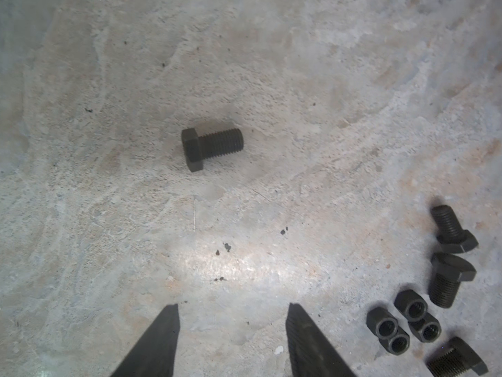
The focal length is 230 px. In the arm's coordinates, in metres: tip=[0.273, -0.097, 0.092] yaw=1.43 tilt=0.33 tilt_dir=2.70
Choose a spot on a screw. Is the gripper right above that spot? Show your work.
Screw: at (222, 142)
Spot straight below the gripper: (219, 236)
Gap right in the image ≈ 0.002 m
Gap up in the image ≈ 0.067 m
Image right, in the arm's axes = (cos(yaw), sin(yaw)) = (cos(1.43), sin(1.43)) = (0.140, 0.990)
Image up, in the arm's axes = (-sin(yaw), cos(yaw)) = (-0.990, 0.140)
Move = gap right × image right + gap up × image up = 0.002 × (0.140, 0.990) + 0.067 × (-0.990, 0.140) = (-0.066, 0.011) m
New position = tip + move = (0.273, -0.097) + (-0.066, 0.011) = (0.207, -0.086) m
Distance to move = √((-0.066)² + 0.011²) = 0.067 m
Lined up (within 0.02 m)? 0.067 ≥ 0.02, so no
